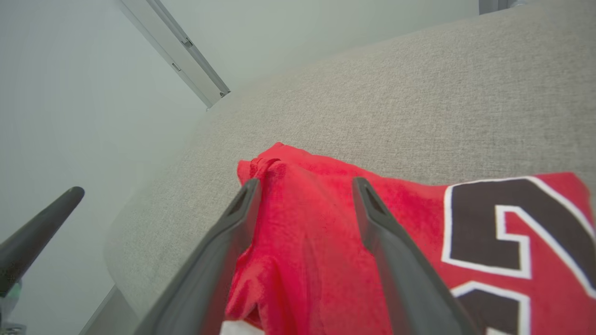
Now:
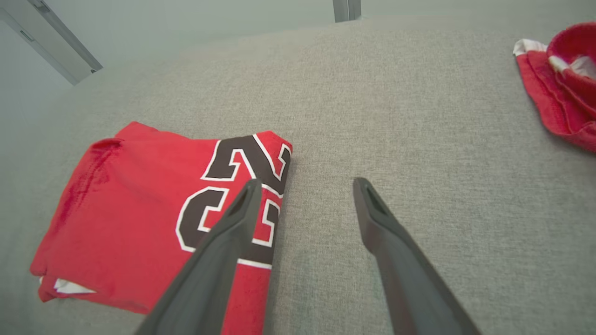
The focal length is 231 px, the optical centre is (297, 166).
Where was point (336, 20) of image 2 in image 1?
[481, 12]
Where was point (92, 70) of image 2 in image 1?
[221, 93]
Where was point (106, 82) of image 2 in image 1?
[241, 102]
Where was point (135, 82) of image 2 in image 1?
[270, 101]
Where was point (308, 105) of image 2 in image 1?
[544, 120]
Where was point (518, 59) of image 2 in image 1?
out of view
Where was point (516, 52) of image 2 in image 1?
out of view
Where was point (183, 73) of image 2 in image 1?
[320, 88]
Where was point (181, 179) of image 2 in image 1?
hidden
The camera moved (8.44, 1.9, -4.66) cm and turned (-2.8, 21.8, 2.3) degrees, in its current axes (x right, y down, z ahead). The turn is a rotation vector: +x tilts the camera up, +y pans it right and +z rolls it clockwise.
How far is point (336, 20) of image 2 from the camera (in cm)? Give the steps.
In image 1: (481, 12)
Lens distortion: too large to triangulate
Depth by eye ≈ 64.1 cm
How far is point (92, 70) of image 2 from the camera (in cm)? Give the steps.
In image 1: (221, 93)
Lens distortion: too large to triangulate
Depth by eye ≈ 91.4 cm
